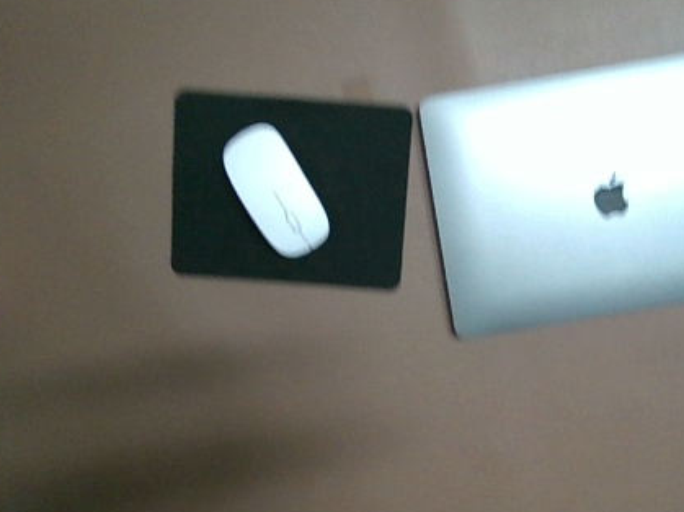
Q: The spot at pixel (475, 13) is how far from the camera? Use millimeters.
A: Approximately 542 millimetres.
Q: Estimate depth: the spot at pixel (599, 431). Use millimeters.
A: Approximately 555 millimetres.
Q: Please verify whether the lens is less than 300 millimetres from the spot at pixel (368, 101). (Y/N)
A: N.
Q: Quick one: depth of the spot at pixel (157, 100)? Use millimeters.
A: Approximately 578 millimetres.
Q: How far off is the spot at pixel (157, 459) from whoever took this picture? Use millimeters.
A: Approximately 604 millimetres.
